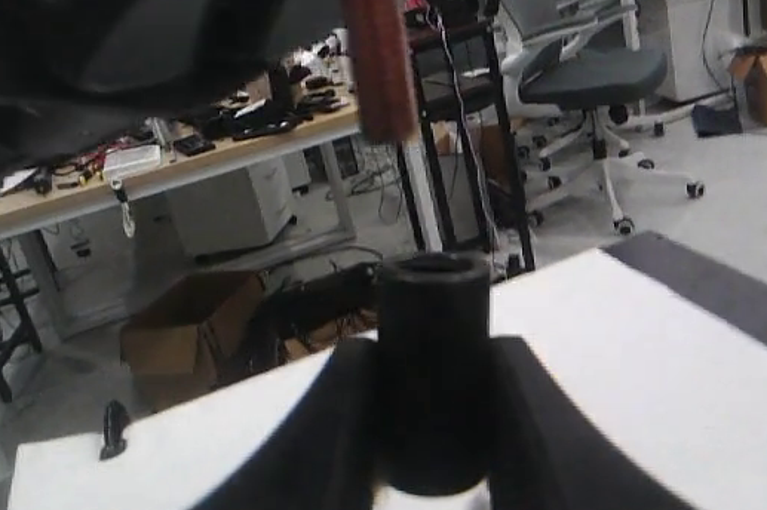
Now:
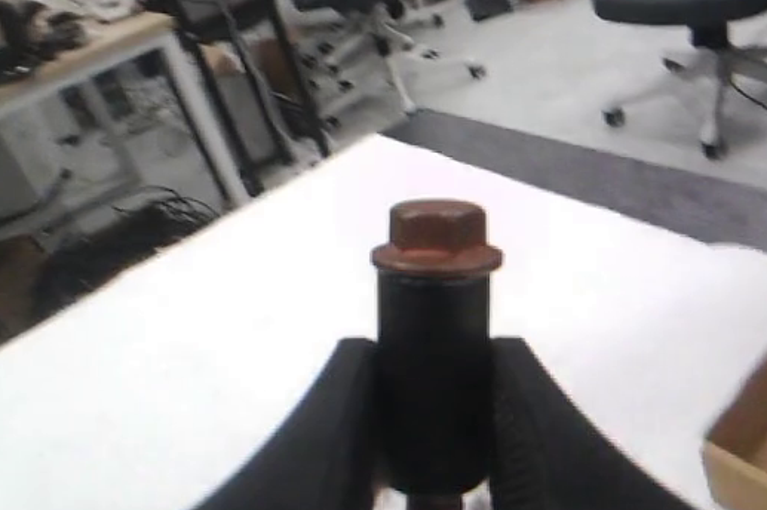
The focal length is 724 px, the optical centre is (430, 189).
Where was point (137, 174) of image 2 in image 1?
[352, 232]
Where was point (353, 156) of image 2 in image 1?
[572, 270]
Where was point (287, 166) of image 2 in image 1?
[487, 255]
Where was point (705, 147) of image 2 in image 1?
out of view
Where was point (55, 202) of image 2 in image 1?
[281, 244]
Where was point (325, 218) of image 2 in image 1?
[539, 329]
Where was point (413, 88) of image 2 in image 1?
[623, 196]
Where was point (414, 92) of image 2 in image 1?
[624, 201]
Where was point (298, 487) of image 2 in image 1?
on the gripper
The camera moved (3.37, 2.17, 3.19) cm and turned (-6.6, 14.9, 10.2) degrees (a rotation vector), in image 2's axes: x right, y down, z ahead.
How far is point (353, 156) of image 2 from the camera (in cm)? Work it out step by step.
In image 1: (572, 270)
Lens distortion: small
Without the rotation = (572, 270) rotated by (6.6, -14.9, -10.2) degrees = (387, 176)
Parallax in x = 387 − 353 = 34 px
Pixels from centre = 387 − 430 = -43 px
Depth = (focal length × move right − pixels from centre × move ahead) ÷ parallax = (724 × 3.37 − (-43) × 3.19) ÷ 34 = (2439.88 − (-137.17)) ÷ 34 = 2577.05 ÷ 34 = 75.8 cm
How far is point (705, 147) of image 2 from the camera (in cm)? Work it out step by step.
In image 1: out of view, so can't triangulate
Estimated depth ≈ 184.8 cm
